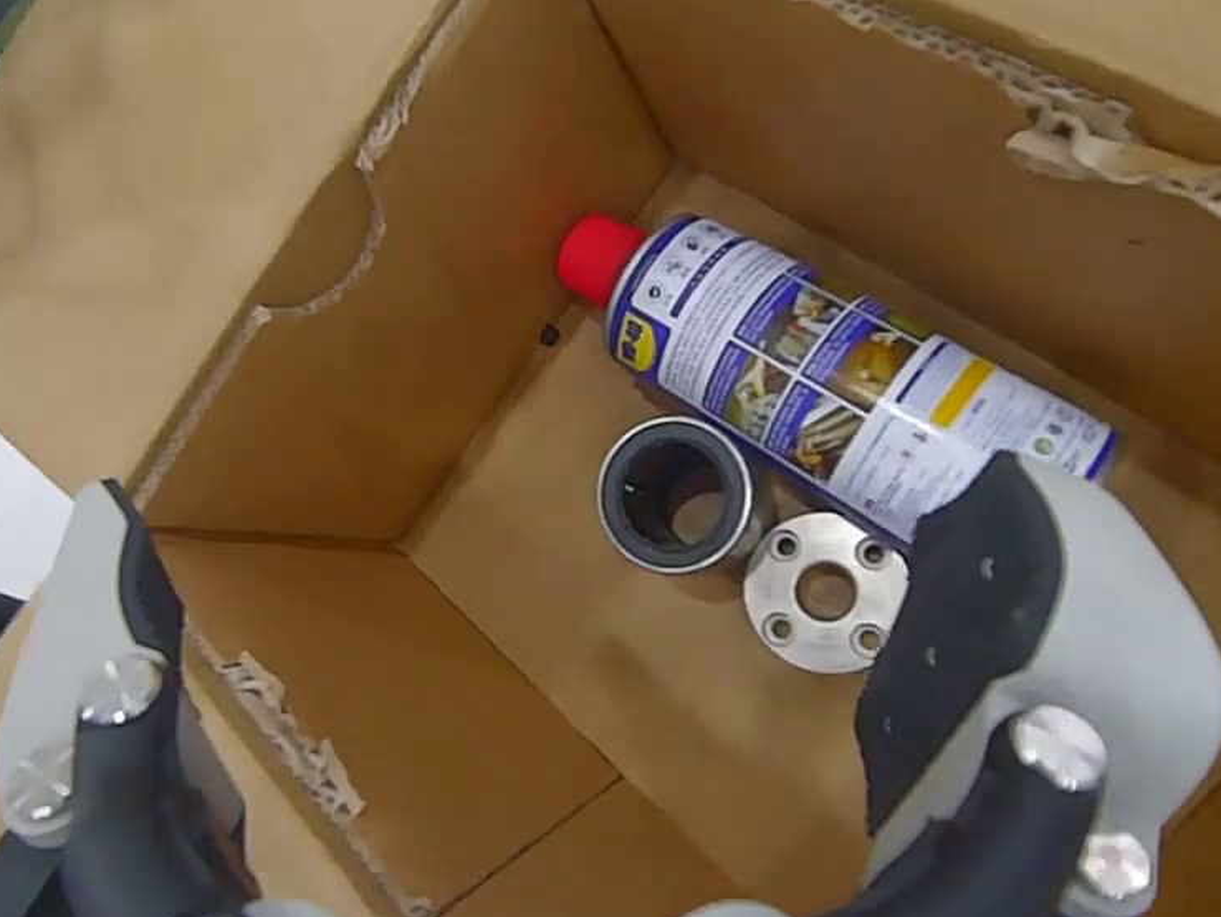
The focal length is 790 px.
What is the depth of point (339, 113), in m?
0.219
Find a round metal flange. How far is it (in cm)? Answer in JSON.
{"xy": [818, 545], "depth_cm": 28.0}
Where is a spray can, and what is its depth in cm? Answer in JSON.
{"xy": [884, 417], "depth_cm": 23.7}
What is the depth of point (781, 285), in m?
0.261
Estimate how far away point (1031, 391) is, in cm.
23.0
